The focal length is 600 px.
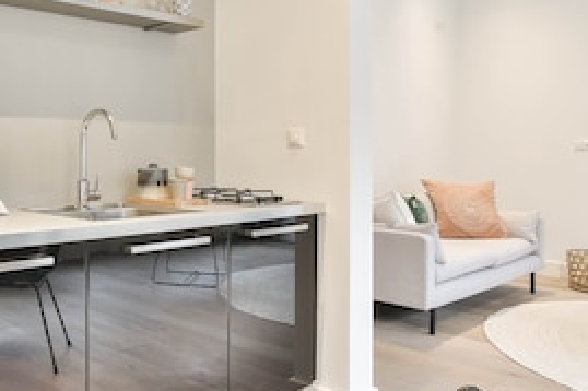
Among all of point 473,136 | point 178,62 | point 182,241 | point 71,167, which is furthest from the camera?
point 473,136

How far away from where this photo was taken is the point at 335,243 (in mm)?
2706

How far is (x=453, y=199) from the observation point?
548 cm

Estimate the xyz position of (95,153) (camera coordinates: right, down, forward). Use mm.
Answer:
(-898, -186, 2583)

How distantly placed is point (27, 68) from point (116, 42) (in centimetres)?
51

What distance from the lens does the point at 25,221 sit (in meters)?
1.80

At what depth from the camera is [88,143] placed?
256 cm

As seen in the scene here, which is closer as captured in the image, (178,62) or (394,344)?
(178,62)

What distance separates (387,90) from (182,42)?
312 centimetres

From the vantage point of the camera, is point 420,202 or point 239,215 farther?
point 420,202

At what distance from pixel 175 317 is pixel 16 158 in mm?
925

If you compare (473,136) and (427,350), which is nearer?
(427,350)

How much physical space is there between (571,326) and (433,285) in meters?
1.11

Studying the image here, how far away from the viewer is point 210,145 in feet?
10.3

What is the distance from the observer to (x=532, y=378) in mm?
3630

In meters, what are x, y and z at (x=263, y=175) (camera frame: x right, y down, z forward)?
(-0.17, -0.10, 2.96)

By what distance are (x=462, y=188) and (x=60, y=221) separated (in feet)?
14.0

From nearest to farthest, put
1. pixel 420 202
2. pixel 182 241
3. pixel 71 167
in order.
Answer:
1. pixel 182 241
2. pixel 71 167
3. pixel 420 202

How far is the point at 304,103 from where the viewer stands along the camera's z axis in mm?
2791

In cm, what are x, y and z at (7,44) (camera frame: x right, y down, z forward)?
(-115, -61, 221)

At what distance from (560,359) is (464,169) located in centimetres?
325

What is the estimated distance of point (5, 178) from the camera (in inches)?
87.8

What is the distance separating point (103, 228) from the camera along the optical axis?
71.3 inches
